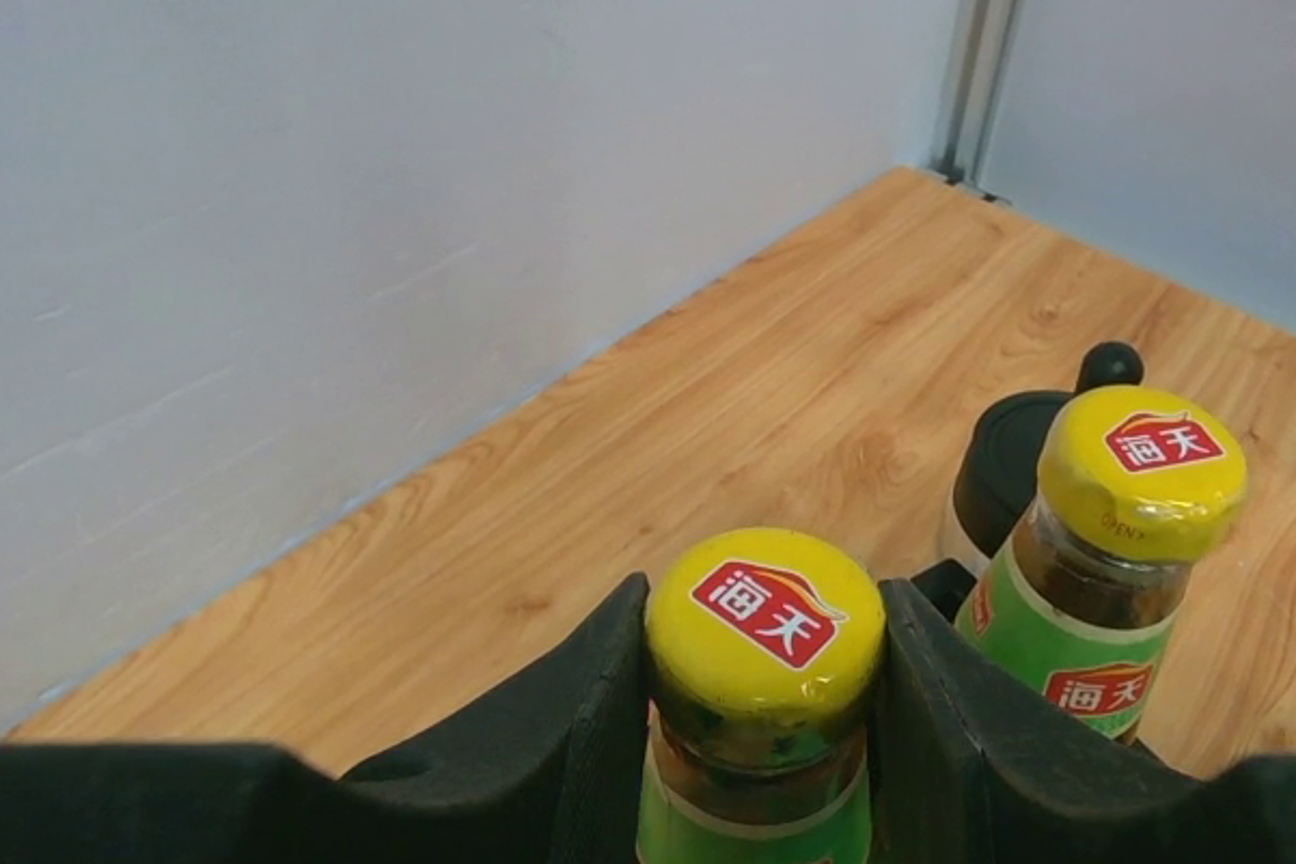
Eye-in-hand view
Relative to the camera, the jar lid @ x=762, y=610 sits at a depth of 12.2 cm.
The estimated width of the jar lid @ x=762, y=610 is 3.0 cm.
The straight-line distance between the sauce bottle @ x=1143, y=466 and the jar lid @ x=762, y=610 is 7.0 cm.
